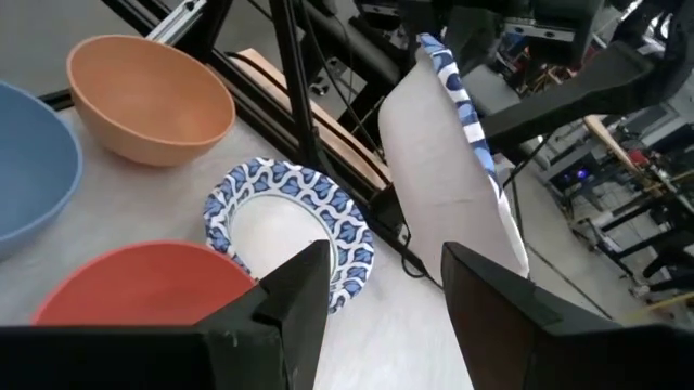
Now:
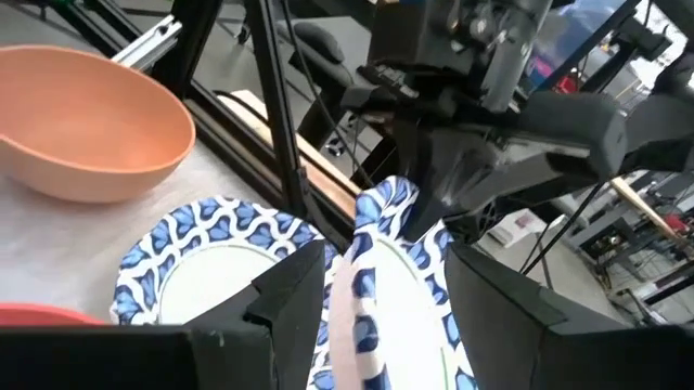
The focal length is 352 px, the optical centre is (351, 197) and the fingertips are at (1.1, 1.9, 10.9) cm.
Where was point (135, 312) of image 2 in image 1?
[227, 245]
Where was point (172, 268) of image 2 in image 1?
[233, 213]
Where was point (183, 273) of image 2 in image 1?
[240, 217]
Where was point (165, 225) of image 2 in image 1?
[228, 183]
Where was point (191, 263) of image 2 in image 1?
[243, 209]
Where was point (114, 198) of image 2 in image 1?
[179, 163]
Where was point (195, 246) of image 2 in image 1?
[245, 196]
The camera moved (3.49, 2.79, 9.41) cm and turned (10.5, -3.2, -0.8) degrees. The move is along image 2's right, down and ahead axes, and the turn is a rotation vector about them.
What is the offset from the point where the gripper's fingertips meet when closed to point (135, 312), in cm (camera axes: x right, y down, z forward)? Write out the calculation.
In image 1: (227, 245)
Lens distortion: small
Corrected for the turn = (227, 245) rotated by (-10.5, 3.2, 0.8) degrees = (243, 310)
Parallax in x = 243 - 135 = 108 px
Pixels from centre = 243 - 351 = -108 px
Depth = (focal length * move right - pixels from centre * move ahead) / parallax = (352 * 3.49 - (-108) * 9.41) / 108 = (1228.48 - (-1016.28)) / 108 = 2244.76 / 108 = 20.8 cm
Right of the camera ≈ -12.9 cm
Down from the camera ≈ 6.9 cm
From the fingertips = (right, down, depth) - fingertips = (-12.9, 6.9, 20.8) - (1.1, 1.9, 10.9) = (-14.0, 5.0, 9.9) cm
Would closing now pinch that exact spot? no
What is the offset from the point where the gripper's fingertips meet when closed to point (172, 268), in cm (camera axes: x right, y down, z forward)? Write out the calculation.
In image 1: (233, 213)
Lens distortion: small
Corrected for the turn = (233, 213) rotated by (-10.5, 3.2, 0.8) degrees = (251, 277)
Parallax in x = 251 - 172 = 79 px
Pixels from centre = 251 - 351 = -100 px
Depth = (focal length * move right - pixels from centre * move ahead) / parallax = (352 * 3.49 - (-100) * 9.41) / 79 = (1228.48 - (-941)) / 79 = 2169.48 / 79 = 27.5 cm
Right of the camera = (x - centre x) * depth / focal length = (172 - 351) * 27.5 / 352 = -14.0 cm
Down from the camera = (y - centre y) * depth / focal length = (268 - 197) * 27.5 / 352 = 5.5 cm
From the fingertips = (right, down, depth) - fingertips = (-14.0, 5.5, 27.5) - (1.1, 1.9, 10.9) = (-15.1, 3.6, 16.6) cm
Would closing now pinch that exact spot? no
